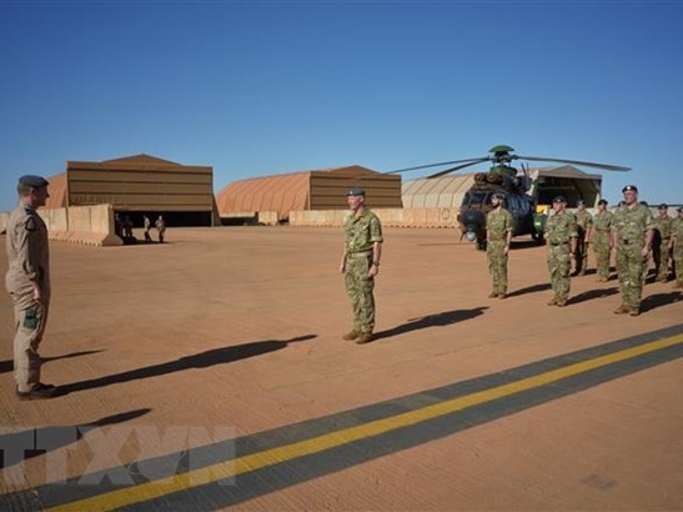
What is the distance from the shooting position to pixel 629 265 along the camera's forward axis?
7888 millimetres

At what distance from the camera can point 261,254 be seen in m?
19.6

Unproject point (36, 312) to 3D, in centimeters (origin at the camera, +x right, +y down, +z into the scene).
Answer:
(-255, 48, 450)

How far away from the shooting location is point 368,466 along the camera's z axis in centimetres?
329

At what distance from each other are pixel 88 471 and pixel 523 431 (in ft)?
9.40

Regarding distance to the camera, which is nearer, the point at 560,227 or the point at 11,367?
the point at 11,367

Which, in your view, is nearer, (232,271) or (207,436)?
(207,436)

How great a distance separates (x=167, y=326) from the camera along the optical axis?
7.40 m

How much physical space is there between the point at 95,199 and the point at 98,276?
129 ft

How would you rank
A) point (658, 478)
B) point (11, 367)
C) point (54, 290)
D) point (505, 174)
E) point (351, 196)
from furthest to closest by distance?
point (505, 174) > point (54, 290) > point (351, 196) > point (11, 367) > point (658, 478)

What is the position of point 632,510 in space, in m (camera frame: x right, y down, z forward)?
(1.51, 1.32, 2.79)

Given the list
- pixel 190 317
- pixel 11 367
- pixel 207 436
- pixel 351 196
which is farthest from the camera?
pixel 190 317

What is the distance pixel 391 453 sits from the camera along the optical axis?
345 cm

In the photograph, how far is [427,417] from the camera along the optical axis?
4040mm

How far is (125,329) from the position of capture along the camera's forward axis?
23.9ft

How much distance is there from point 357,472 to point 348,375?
193 centimetres

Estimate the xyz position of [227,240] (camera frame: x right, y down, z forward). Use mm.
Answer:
(-6156, -845, 29071)

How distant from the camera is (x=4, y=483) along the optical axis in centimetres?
314

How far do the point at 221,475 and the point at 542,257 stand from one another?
1573 cm

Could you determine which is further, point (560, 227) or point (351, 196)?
point (560, 227)

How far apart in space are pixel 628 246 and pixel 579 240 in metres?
6.05

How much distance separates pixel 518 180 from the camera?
750 inches

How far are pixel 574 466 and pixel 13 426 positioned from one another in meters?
3.91
